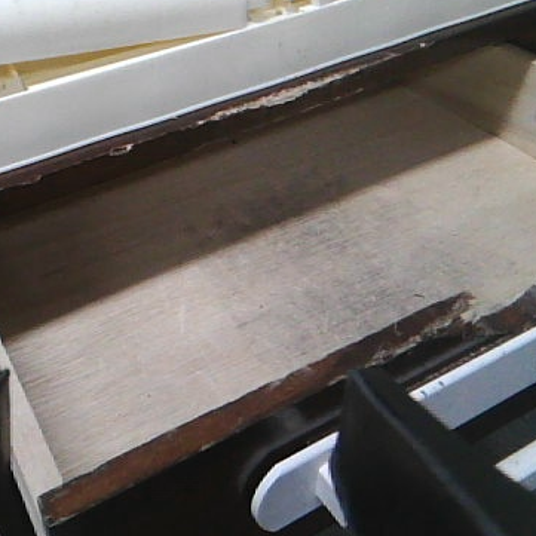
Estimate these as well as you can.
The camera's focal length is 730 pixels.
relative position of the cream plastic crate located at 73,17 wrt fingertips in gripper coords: 3.2 centimeters to the left, 4.6 centimeters up and 15.8 centimeters forward in the gripper frame.
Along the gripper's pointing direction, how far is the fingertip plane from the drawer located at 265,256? Looks like 21.7 centimeters.
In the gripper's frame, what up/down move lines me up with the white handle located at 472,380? The gripper's vertical error to the white handle located at 472,380, expressed in its own frame, is 5.5 centimeters down.
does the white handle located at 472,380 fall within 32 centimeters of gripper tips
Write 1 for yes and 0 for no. 1
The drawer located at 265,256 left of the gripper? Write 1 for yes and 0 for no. 0
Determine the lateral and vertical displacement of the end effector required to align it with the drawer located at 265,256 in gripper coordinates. In the gripper frame, pointing the fingers straight at the drawer located at 265,256 calls for a shift of 4.5 centimeters to the right and 6.9 centimeters down.
